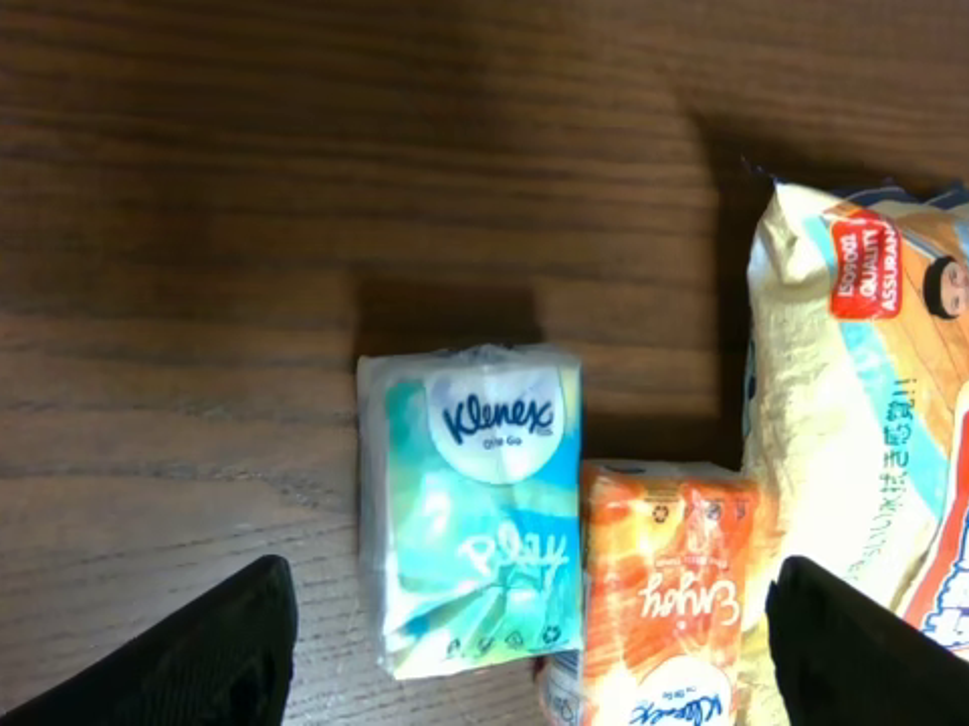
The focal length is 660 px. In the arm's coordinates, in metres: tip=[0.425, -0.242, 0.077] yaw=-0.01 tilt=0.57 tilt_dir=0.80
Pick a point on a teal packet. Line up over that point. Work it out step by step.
Teal packet: pixel (471, 412)
Spot straight below the gripper: (425, 507)
Error right in the picture ≈ 0.010 m
Error up in the picture ≈ 0.020 m
Picture right, in the arm's axes = (cos(yaw), sin(yaw)) = (cos(-0.01), sin(-0.01)) = (1.000, -0.010)
Picture up, in the arm's axes = (-sin(yaw), cos(yaw)) = (0.010, 1.000)
Move = error right · picture right + error up · picture up = 0.010 · (1.000, -0.010) + 0.020 · (0.010, 1.000) = (0.010, 0.020) m
Target = tip + move = (0.425, -0.242) + (0.010, 0.020) = (0.435, -0.222) m
Length of the move = √(0.010² + 0.020²) = 0.022 m
Lined up before moving (within 0.02 m)? 0.022 ≥ 0.02, so no
